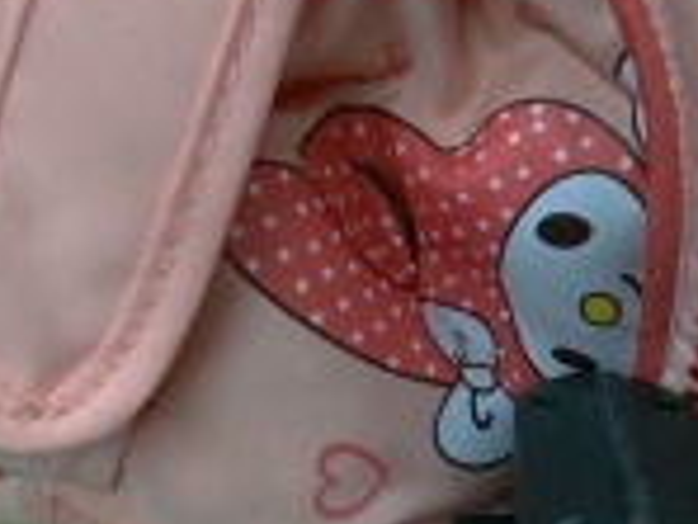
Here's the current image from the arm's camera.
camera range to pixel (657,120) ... 87 millimetres
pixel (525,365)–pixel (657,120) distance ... 27 millimetres
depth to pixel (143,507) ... 105 millimetres
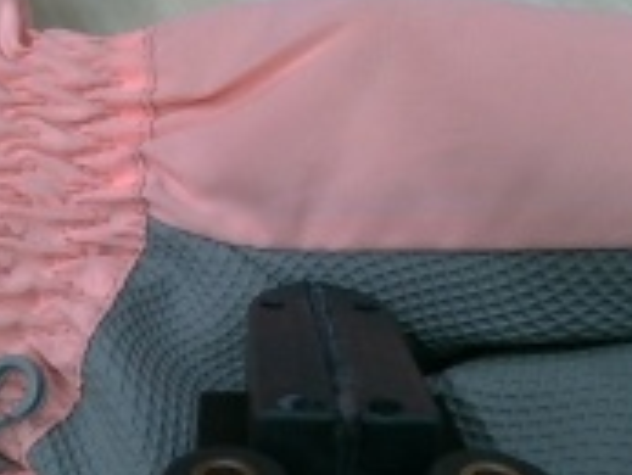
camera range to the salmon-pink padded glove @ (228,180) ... 96 millimetres
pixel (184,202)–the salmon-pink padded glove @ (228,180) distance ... 6 millimetres
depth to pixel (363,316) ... 94 millimetres
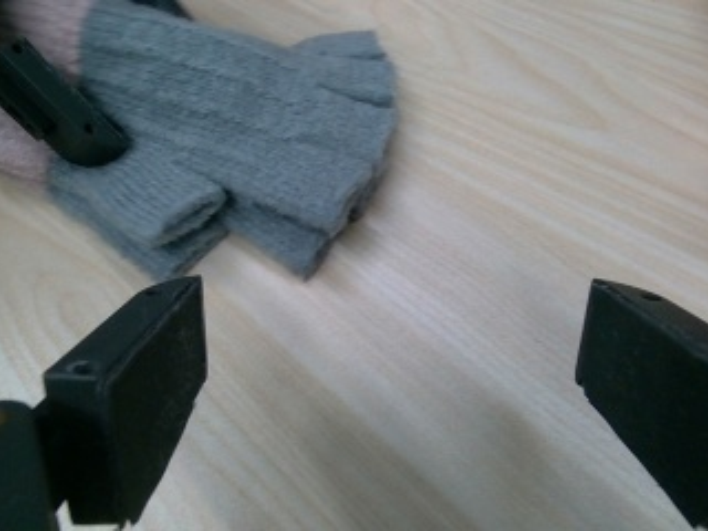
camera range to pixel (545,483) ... 116 millimetres
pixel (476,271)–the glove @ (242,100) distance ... 94 millimetres
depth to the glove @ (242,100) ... 158 millimetres
